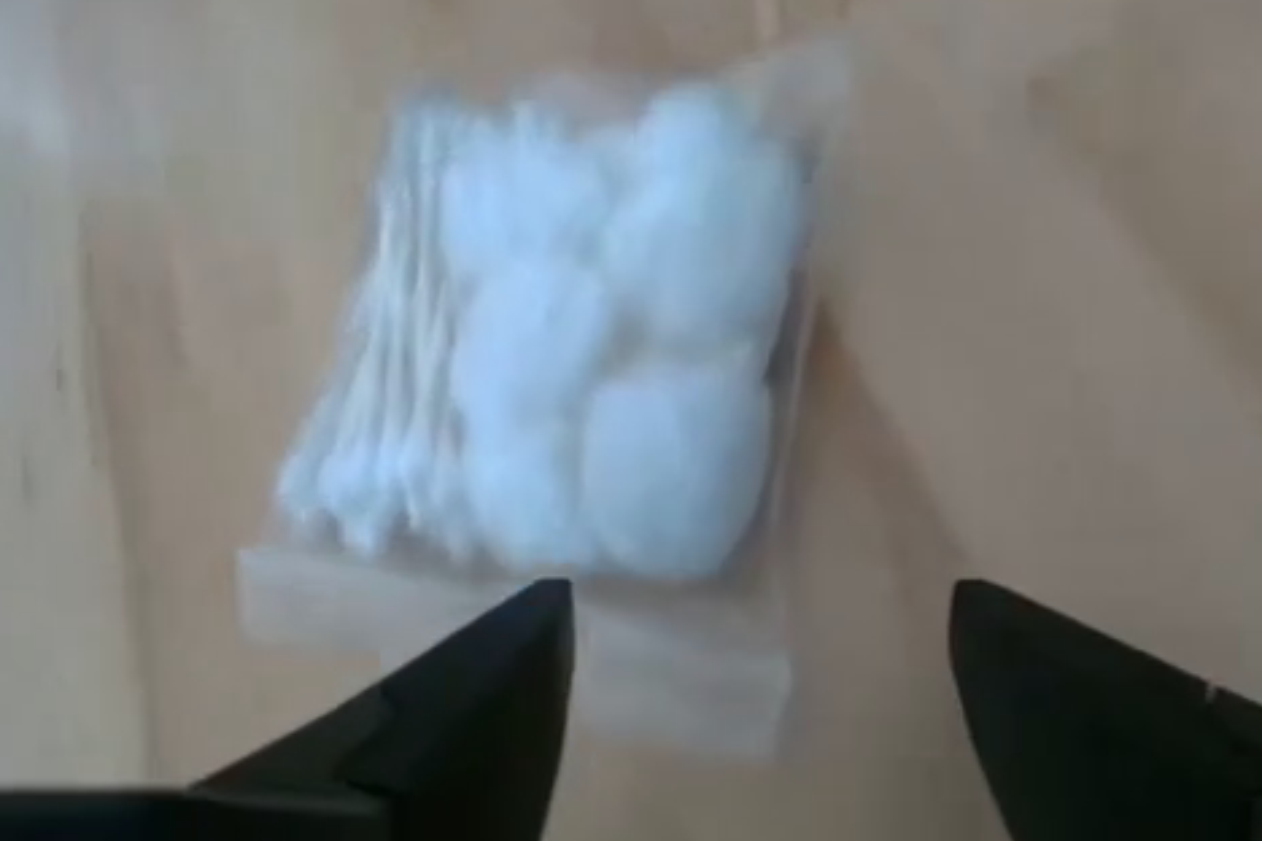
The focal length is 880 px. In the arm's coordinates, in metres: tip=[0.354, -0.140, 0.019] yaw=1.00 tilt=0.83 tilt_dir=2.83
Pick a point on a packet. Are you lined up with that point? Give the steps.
Packet: pixel (548, 386)
Spot straight below the gripper: (798, 663)
Error right in the image ≈ -0.031 m
Error up in the image ≈ 0.039 m
Image right, in the arm's axes = (cos(yaw), sin(yaw)) = (cos(1.00), sin(1.00)) = (0.540, 0.841)
Image up, in the arm's axes = (-sin(yaw), cos(yaw)) = (-0.841, 0.540)
Move = error right × image right + error up × image up = -0.031 × (0.540, 0.841) + 0.039 × (-0.841, 0.540) = (-0.050, -0.005) m
New position = tip + move = (0.354, -0.140) + (-0.050, -0.005) = (0.304, -0.145) m
Length of the move = √((-0.050)² + (-0.005)²) = 0.050 m
Lined up (within 0.02 m)? 0.050 ≥ 0.02, so no
